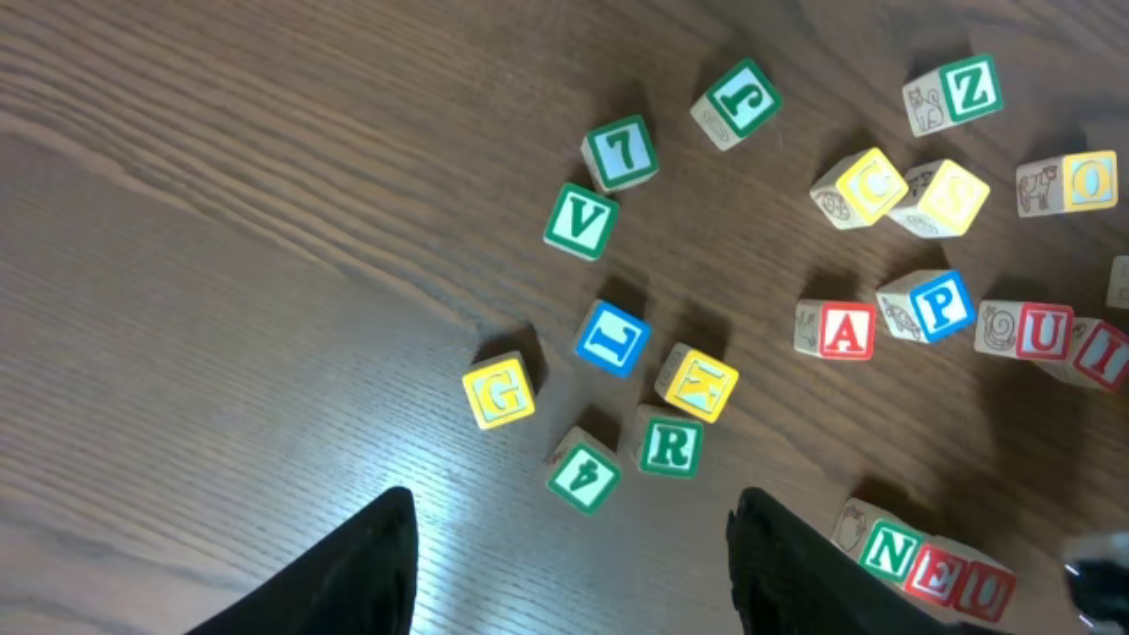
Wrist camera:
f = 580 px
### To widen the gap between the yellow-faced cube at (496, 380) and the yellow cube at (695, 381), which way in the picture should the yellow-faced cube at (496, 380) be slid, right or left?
left

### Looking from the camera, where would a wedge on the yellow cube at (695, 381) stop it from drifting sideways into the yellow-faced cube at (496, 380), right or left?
left

